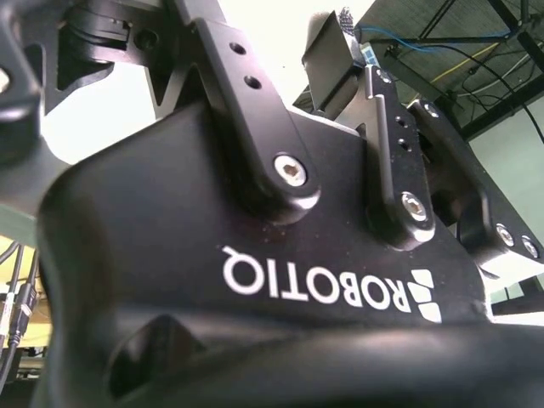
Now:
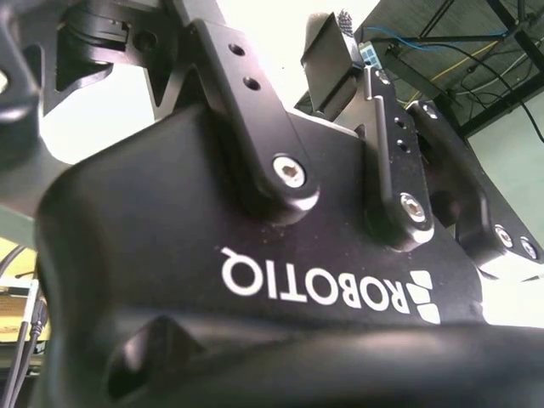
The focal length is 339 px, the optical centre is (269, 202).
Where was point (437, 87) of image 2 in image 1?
[437, 89]
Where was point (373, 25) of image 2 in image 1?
[371, 25]
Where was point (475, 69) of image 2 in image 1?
[476, 70]
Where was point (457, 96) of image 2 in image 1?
[458, 98]
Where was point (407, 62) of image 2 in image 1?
[407, 63]
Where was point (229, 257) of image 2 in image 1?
moved
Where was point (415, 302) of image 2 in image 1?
moved
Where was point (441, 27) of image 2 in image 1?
[442, 28]
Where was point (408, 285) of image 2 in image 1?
moved
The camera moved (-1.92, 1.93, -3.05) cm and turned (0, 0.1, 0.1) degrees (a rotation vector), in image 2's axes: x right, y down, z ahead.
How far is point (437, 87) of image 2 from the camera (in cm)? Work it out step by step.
Match in image 1: (437, 89)
Lens distortion: small
Without the rotation = (437, 89) rotated by (0, -0.1, -0.1) degrees = (436, 89)
Disparity in y = 89 - 87 = 2 px, too small to triangulate
Depth: about 138.7 cm
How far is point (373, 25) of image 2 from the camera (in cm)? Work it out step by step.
Match in image 1: (371, 25)
Lens distortion: small
Without the rotation = (371, 25) rotated by (0, -0.1, -0.1) degrees = (370, 25)
Disparity in x = 370 - 373 = -3 px, too small to triangulate
Depth: about 117.7 cm
